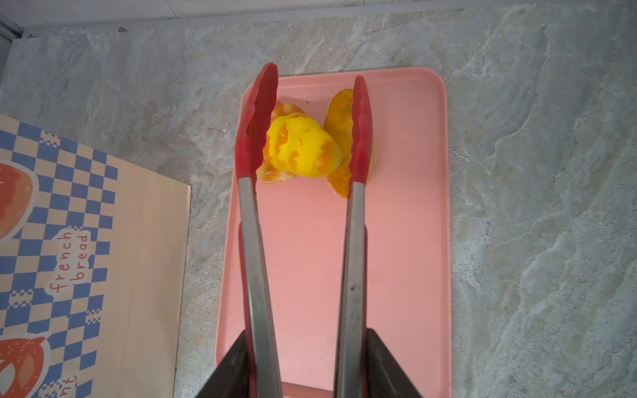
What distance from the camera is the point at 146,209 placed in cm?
26.2

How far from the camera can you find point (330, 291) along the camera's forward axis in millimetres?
272

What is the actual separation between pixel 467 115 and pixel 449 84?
0.044 meters

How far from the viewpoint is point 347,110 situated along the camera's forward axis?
0.242 m

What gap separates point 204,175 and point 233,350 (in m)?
0.298

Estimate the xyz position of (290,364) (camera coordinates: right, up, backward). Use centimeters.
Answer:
(-1.9, -16.7, -26.9)

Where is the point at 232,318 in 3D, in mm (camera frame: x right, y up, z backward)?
(-96, -124, -290)

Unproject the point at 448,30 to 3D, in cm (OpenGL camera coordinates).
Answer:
(18.5, 22.5, -29.2)

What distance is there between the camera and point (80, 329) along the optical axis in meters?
0.198

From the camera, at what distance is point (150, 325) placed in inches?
10.37

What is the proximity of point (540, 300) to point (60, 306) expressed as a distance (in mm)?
456

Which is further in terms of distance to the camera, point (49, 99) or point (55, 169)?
point (49, 99)

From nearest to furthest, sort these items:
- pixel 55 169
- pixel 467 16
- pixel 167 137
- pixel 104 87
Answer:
pixel 55 169, pixel 467 16, pixel 167 137, pixel 104 87

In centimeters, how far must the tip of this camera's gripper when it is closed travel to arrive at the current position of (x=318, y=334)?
19.3

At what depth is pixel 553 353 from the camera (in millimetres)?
227

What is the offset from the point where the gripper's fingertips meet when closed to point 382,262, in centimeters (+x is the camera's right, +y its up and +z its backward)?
(9.0, -0.2, -17.1)

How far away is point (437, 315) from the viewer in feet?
0.812

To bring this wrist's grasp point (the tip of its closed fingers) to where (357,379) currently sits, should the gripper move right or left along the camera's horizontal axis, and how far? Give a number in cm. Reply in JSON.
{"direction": "right", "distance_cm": 1.8}

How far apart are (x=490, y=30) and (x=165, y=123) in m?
0.471

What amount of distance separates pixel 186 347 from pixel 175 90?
0.363 meters

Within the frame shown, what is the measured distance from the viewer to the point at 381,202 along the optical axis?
10.81 inches

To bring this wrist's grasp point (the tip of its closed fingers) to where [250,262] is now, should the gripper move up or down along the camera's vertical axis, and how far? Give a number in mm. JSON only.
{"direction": "up", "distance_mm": 34}

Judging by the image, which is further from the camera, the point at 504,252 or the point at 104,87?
the point at 104,87

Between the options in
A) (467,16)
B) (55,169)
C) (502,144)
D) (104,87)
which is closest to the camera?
(55,169)

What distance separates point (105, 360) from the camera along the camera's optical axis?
0.707ft

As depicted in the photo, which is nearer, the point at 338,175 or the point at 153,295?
the point at 338,175

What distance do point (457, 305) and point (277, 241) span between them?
0.220 meters
